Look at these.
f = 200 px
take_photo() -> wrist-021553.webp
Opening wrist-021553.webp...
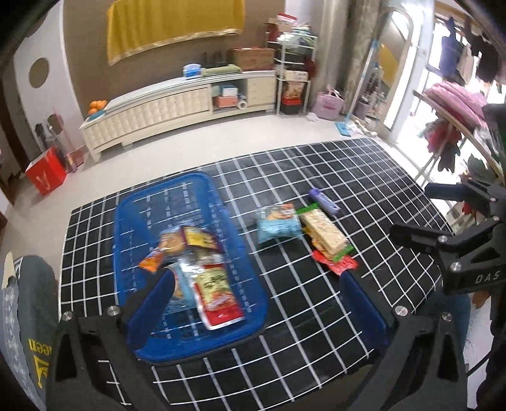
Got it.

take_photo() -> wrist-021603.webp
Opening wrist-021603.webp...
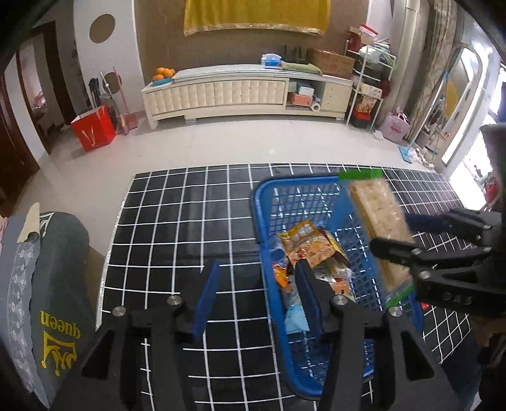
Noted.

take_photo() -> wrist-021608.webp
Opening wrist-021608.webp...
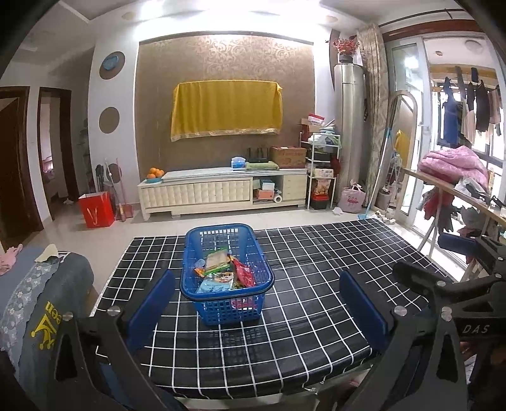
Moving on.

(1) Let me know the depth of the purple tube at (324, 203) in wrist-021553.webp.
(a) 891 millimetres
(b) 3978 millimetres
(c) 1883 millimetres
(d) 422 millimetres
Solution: d
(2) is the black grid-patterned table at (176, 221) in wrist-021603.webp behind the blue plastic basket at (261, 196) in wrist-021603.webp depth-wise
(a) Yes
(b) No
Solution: a
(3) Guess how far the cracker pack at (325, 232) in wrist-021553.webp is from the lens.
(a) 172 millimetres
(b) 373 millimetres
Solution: b
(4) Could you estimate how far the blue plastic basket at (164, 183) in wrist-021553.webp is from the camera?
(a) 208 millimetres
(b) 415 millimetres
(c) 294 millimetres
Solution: c
